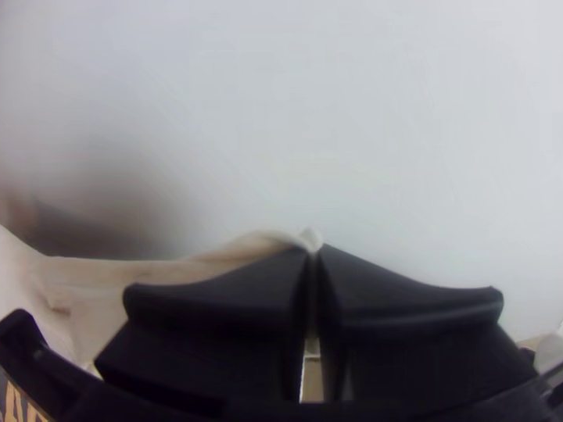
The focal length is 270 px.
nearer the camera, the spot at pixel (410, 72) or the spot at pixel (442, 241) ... the spot at pixel (410, 72)
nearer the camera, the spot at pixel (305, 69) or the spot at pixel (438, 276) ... the spot at pixel (305, 69)
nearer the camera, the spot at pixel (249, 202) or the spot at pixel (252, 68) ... the spot at pixel (252, 68)
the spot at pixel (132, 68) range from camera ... 26.9 cm
